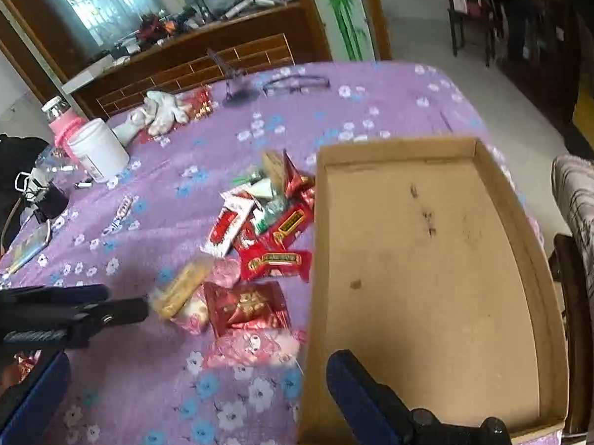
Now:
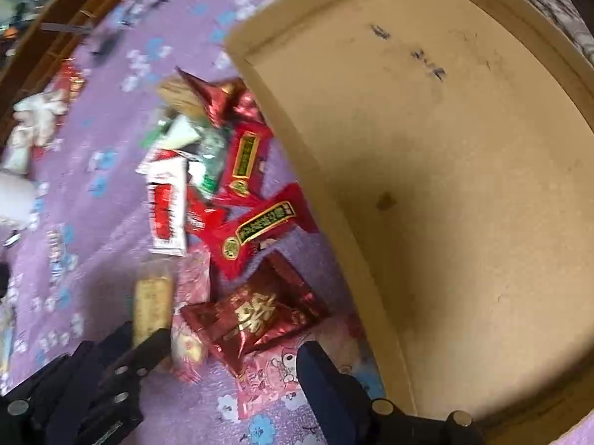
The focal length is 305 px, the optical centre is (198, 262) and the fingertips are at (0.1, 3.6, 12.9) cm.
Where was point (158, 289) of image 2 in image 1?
[196, 271]
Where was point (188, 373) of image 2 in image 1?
[188, 326]
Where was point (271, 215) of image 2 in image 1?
[287, 257]
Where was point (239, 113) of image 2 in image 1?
[302, 197]
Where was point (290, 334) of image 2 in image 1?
[262, 328]
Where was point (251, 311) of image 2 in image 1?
[249, 299]
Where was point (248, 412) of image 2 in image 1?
[209, 366]
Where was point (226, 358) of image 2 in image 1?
[217, 323]
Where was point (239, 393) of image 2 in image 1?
[210, 351]
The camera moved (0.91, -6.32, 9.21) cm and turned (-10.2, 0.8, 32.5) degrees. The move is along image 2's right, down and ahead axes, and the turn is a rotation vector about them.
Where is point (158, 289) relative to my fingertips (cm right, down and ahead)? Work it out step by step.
In image 1: (196, 271)
Lens distortion: small
Corrected for the turn = (196, 271) rotated by (10.2, -0.8, -32.5) degrees = (182, 220)
Disparity in y = 220 - 289 = -69 px
Pixels from centre = 220 - 262 = -42 px
Depth = (focal length * move down - pixels from centre * move ahead) / disparity = (305 * (-6.32) - (-42) * 9.21) / (-69) = (-1927.6 - (-386.82)) / (-69) = -1540.78 / (-69) = 22.3 cm
Right of the camera = (x - centre x) * depth / focal length = (158 - 198) * 22.3 / 305 = -2.9 cm
Down from the camera = (y - centre y) * depth / focal length = (289 - 262) * 22.3 / 305 = 2.0 cm
Offset = (right, down, depth) - fingertips = (-2.9, 2.0, 22.3) - (0.1, 3.6, 12.9) = (-3.0, -1.6, 9.4) cm
Is that point where the fingertips would close? no
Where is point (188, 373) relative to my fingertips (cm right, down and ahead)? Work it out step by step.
In image 1: (188, 326)
Lens distortion: small
Corrected for the turn = (188, 326) rotated by (10.2, -0.8, -32.5) degrees = (205, 270)
Disparity in y = 270 - 373 = -103 px
Pixels from centre = 270 - 262 = 8 px
Depth = (focal length * move down - pixels from centre * move ahead) / disparity = (305 * (-6.32) - 8 * 9.21) / (-103) = (-1927.6 - 73.68) / (-103) = -2001.28 / (-103) = 19.4 cm
Right of the camera ~ -0.7 cm
Down from the camera ~ 7.4 cm
Offset = (right, down, depth) - fingertips = (-0.7, 7.4, 19.4) - (0.1, 3.6, 12.9) = (-0.8, 3.8, 6.5) cm
Is that point where the fingertips would close? no
